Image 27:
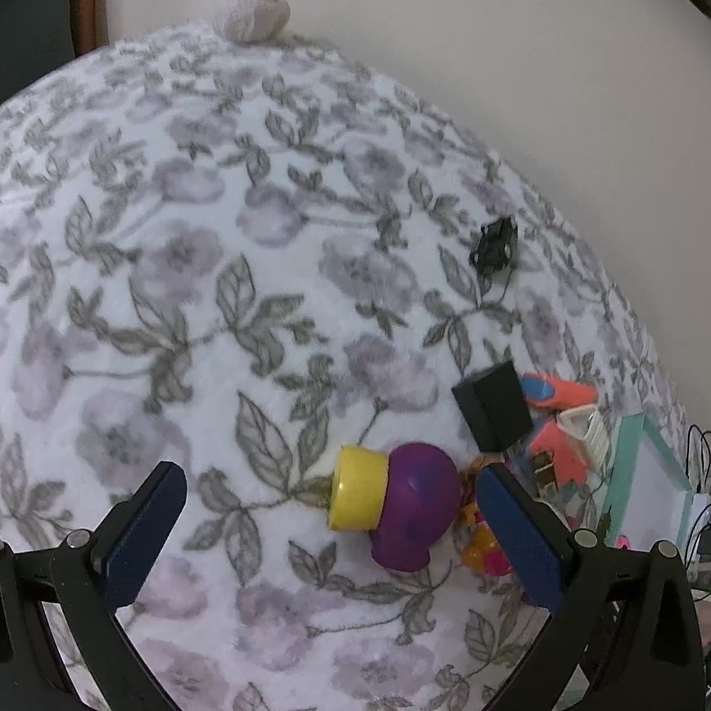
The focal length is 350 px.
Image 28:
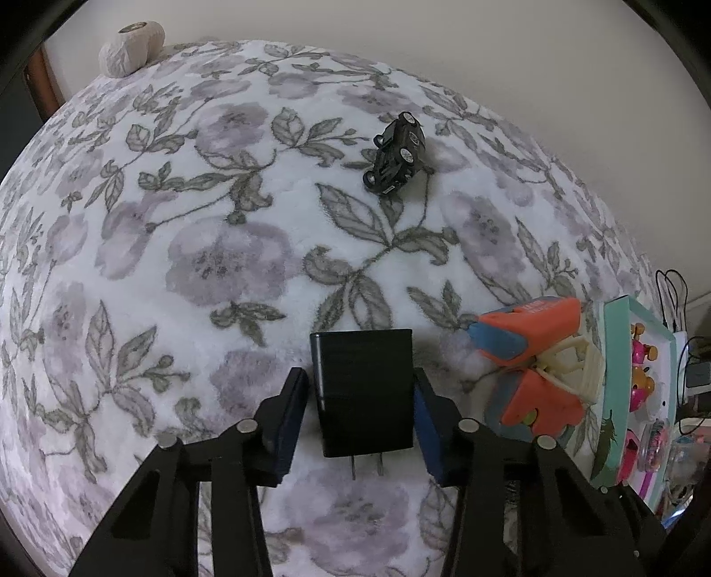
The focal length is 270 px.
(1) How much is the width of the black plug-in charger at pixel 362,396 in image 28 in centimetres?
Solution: 3.9
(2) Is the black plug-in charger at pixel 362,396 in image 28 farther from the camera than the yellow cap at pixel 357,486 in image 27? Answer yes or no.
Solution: No
